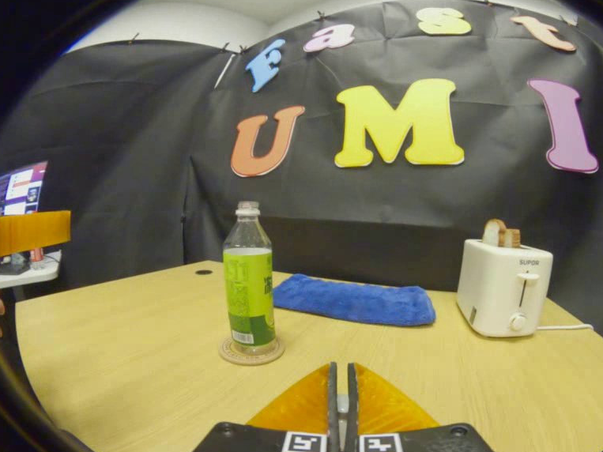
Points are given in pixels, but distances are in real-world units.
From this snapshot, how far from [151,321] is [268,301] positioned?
25.4cm

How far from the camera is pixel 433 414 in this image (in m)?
0.15

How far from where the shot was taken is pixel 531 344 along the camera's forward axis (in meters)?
0.22

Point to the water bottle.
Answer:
(249, 281)

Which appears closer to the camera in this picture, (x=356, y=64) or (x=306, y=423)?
(x=306, y=423)

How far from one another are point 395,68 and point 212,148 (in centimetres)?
80.1

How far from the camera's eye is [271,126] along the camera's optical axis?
0.87 m

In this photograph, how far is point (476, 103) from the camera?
46.5cm

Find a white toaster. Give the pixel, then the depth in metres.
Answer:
[503, 287], 0.275 metres

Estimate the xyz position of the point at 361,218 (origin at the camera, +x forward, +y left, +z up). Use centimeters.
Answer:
(64.3, -15.5, 2.4)

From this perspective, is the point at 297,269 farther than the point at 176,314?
Yes

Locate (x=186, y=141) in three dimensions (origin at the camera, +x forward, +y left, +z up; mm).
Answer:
(1089, 582, 478)

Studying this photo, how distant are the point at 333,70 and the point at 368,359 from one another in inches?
37.72

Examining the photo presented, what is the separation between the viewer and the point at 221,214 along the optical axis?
94.7 centimetres

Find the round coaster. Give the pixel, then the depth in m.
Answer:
(251,352), 0.280 m

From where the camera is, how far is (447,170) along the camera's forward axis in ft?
1.72

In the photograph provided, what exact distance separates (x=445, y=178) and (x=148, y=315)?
72.1 cm

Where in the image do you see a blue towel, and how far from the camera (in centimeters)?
(354,300), 46.7 centimeters

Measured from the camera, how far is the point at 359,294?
49.5cm

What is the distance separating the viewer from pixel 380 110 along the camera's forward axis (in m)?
0.63

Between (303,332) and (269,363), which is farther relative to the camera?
(303,332)
